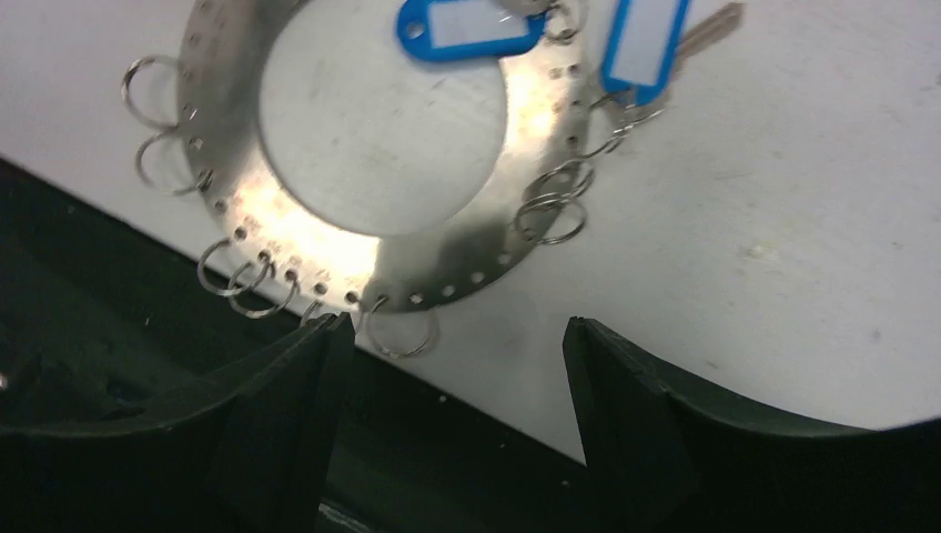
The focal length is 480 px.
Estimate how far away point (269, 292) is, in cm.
17.6
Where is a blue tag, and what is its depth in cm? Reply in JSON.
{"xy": [448, 30], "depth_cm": 15.7}
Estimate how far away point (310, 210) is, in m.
0.171
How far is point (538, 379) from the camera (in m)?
0.177
